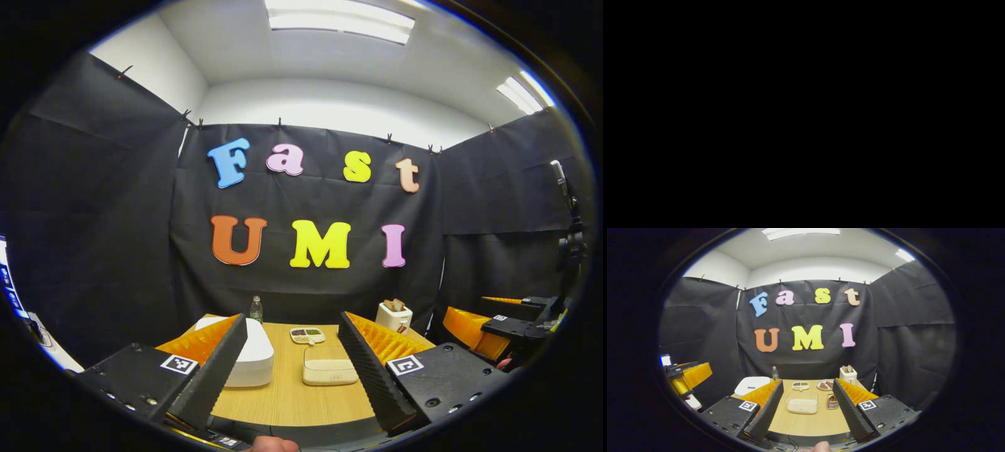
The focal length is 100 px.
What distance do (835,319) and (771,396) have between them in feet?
3.88

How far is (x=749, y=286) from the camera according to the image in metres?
1.09

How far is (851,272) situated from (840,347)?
1522 mm

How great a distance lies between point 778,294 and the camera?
1.11 m

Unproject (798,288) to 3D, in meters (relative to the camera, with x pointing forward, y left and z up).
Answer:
(1.156, 0.115, 0.808)

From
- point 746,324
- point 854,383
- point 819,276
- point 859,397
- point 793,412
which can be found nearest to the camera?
point 859,397

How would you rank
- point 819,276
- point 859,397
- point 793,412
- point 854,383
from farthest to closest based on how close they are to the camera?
1. point 819,276
2. point 854,383
3. point 793,412
4. point 859,397

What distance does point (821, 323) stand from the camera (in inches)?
45.75

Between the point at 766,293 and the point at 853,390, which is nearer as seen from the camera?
the point at 853,390

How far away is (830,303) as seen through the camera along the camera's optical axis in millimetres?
1167

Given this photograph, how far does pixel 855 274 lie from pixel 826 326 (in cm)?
131.1

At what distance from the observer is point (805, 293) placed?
1.16 m

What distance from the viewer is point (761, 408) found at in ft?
0.22

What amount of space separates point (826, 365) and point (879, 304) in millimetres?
1172

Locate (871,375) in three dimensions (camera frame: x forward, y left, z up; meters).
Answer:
(1.076, -0.873, -0.509)

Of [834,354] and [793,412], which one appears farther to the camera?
[834,354]

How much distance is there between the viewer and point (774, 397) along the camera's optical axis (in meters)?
0.10

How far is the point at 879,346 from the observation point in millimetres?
1057

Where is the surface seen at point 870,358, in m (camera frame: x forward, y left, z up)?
(1.086, -0.826, -0.249)

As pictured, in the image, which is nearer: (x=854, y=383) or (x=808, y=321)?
(x=854, y=383)

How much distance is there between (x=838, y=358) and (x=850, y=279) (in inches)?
55.19

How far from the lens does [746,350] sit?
1031 mm

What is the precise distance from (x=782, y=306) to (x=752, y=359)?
0.81m
